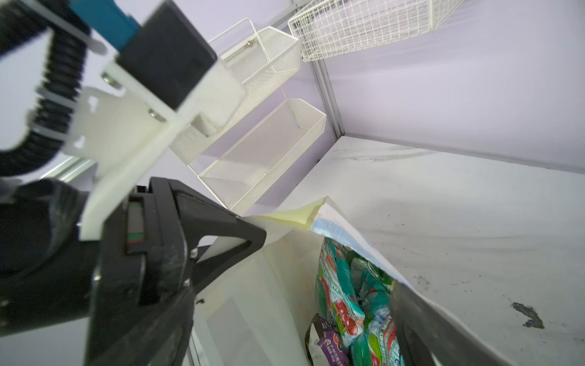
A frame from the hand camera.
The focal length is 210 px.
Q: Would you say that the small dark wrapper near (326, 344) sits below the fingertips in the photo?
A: Yes.
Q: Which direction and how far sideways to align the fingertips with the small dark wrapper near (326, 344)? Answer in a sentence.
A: Taken left-right from the claw, the small dark wrapper near (326, 344) is located 1.8 in right.
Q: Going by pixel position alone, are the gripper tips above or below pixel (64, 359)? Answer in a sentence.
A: In the picture, the gripper tips are above pixel (64, 359).
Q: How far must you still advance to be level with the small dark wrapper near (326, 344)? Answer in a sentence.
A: The forward offset of the small dark wrapper near (326, 344) from the gripper's fingertips along the gripper's pointing direction is 2.7 in.
